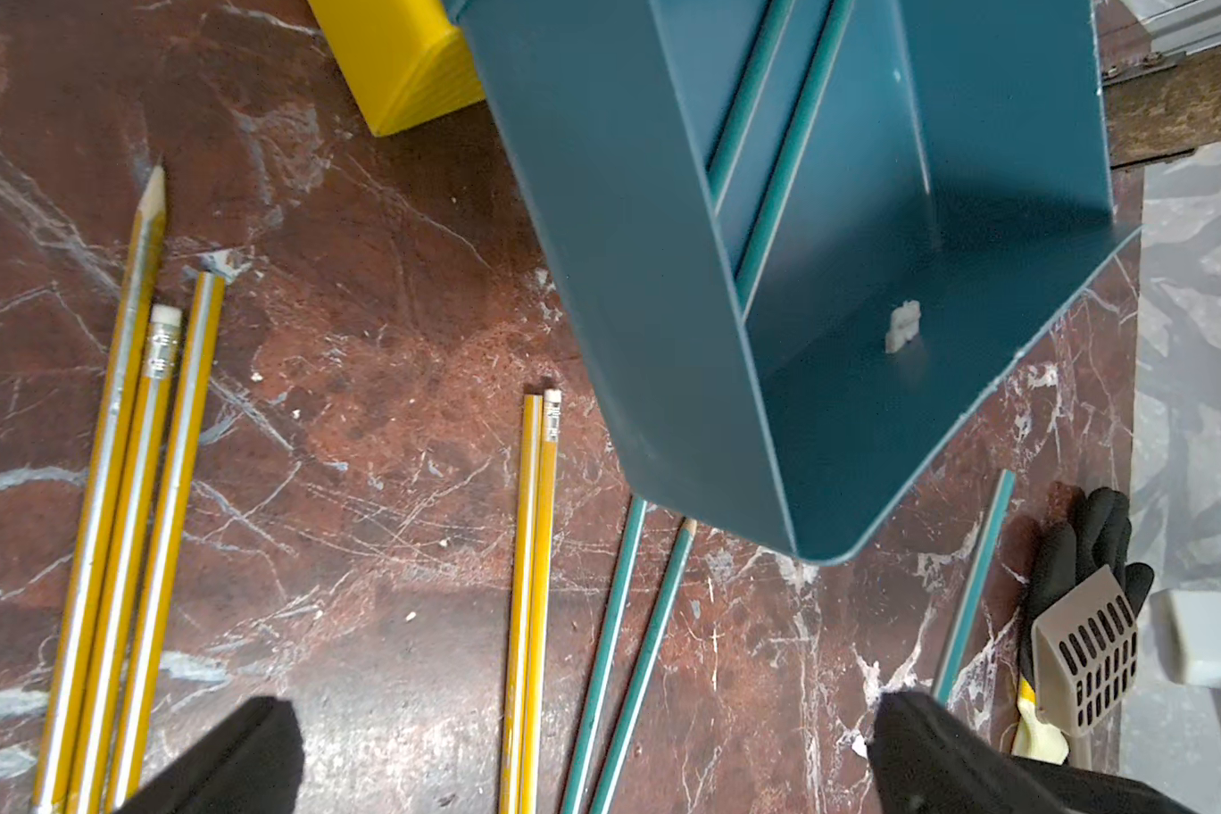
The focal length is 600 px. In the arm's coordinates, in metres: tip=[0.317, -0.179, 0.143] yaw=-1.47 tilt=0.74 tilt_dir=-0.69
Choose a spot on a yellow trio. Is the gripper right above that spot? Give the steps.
Yellow trio: pixel (131, 547)
Going straight down, the gripper lands at: (378, 552)
Offset right in the image ≈ -0.068 m
Offset up in the image ≈ 0.011 m
Image right, in the arm's axes = (cos(yaw), sin(yaw)) = (cos(-1.47), sin(-1.47)) = (0.101, -0.995)
Image up, in the arm's axes = (-sin(yaw), cos(yaw)) = (0.995, 0.101)
Move = offset right · image right + offset up · image up = -0.068 · (0.101, -0.995) + 0.011 · (0.995, 0.101) = (0.004, 0.069) m
Goal = tip + move = (0.317, -0.179) + (0.004, 0.069) = (0.321, -0.110) m
Length of the move = √(0.004² + 0.069²) = 0.069 m
Lined up (within 0.02 m)? 0.069 ≥ 0.02, so no
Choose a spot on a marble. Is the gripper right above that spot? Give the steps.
Marble: pixel (379, 315)
Going straight down, the gripper lands at: (378, 552)
Offset right in the image ≈ 0.000 m
Offset up in the image ≈ 0.076 m
Image right, in the arm's axes = (cos(yaw), sin(yaw)) = (cos(-1.47), sin(-1.47)) = (0.101, -0.995)
Image up, in the arm's axes = (-sin(yaw), cos(yaw)) = (0.995, 0.101)
Move = offset right · image right + offset up · image up = 0.000 · (0.101, -0.995) + 0.076 · (0.995, 0.101) = (0.076, 0.008) m
Goal = tip + move = (0.317, -0.179) + (0.076, 0.008) = (0.393, -0.171) m
Length of the move = √(0.076² + 0.008²) = 0.076 m
Lined up (within 0.02 m)? 0.076 ≥ 0.02, so no
